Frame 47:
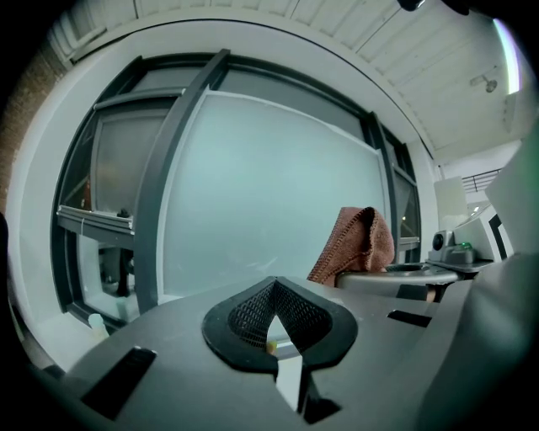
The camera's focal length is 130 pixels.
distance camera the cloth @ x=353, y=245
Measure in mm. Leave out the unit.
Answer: 97
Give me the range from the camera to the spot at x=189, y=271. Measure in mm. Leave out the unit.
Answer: 497
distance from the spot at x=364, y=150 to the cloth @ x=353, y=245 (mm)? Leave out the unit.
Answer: 1355
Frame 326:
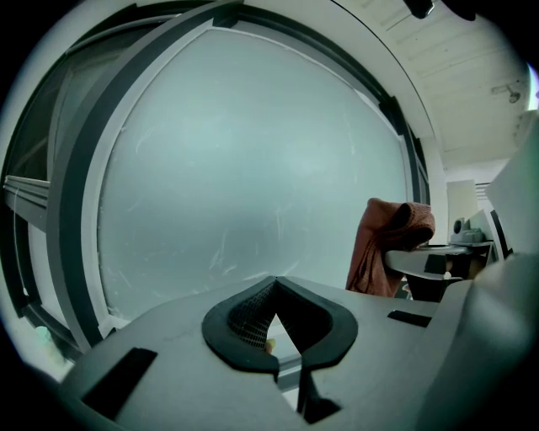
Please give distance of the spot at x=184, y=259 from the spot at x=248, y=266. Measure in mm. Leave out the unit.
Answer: 152
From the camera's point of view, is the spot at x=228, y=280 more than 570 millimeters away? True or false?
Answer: false
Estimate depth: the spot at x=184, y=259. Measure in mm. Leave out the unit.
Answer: 243
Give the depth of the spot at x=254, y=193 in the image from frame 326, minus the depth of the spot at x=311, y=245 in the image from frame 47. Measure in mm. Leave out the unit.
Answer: -386
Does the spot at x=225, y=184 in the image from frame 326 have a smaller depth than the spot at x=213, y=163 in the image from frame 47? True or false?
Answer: true
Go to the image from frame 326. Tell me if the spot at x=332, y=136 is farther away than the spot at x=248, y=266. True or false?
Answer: true
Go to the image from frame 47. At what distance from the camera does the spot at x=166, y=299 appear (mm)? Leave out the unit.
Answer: 434
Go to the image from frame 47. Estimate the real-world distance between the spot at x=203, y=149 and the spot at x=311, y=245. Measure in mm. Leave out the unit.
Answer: 781
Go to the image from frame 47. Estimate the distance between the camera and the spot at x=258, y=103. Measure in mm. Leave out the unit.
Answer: 694
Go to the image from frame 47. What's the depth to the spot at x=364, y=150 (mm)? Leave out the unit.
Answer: 975
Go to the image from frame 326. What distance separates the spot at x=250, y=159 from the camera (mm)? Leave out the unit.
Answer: 299
